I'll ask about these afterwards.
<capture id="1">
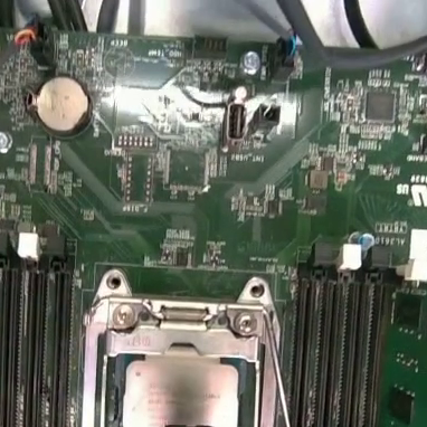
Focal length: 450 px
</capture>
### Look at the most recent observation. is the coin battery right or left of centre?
left

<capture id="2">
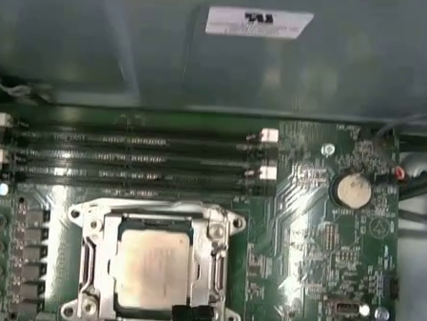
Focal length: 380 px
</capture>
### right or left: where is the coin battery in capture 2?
right

